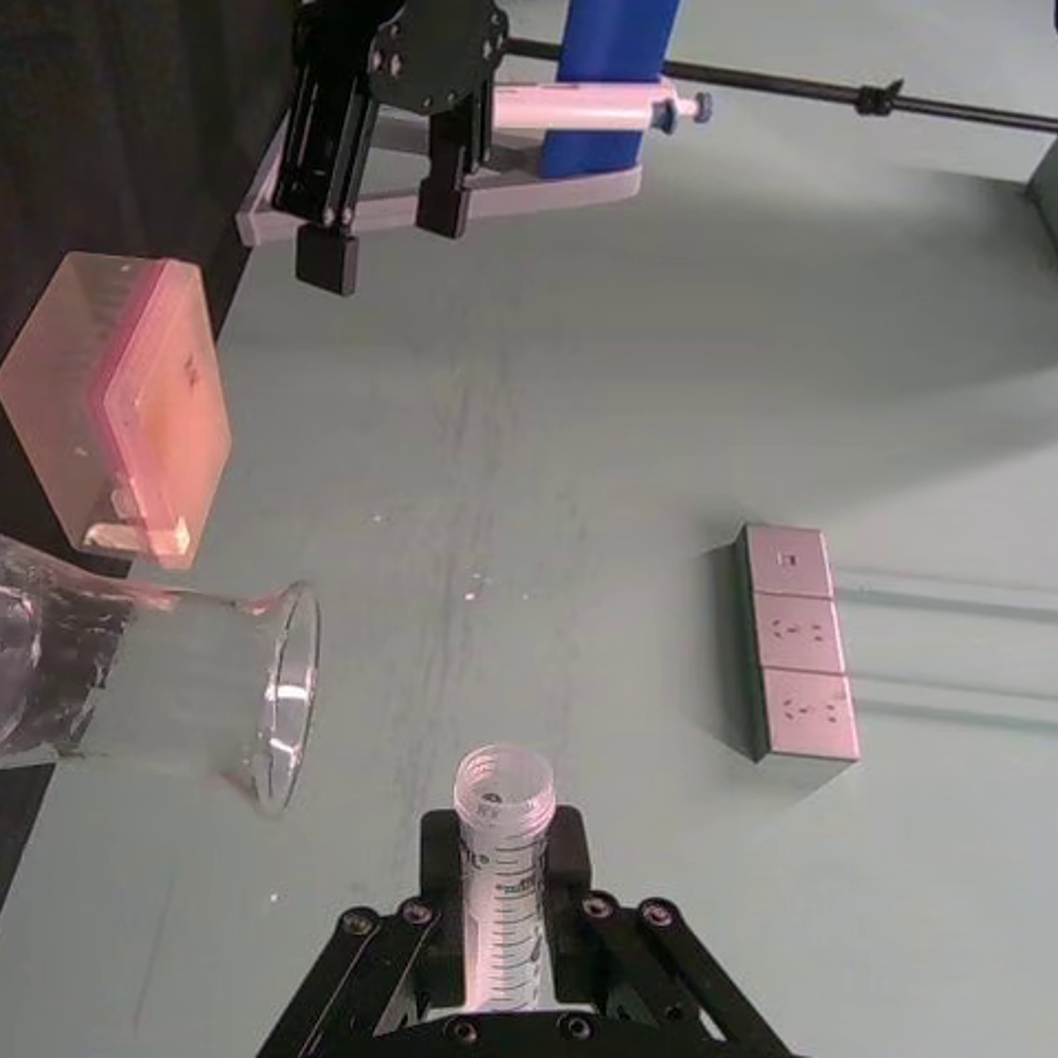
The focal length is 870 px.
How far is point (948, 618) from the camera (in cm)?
90.6
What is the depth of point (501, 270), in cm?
113.6
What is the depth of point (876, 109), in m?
1.030
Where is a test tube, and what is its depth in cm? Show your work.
Pixel: (505, 882)
Endpoints: (461, 877), (543, 877)
Apparent size = 543 − 461 = 82 px
Actual size ≈ 1.4 cm
Distance = focal length × actual size / apparent size = 870 × 1.4 / 82 = 14.9 cm
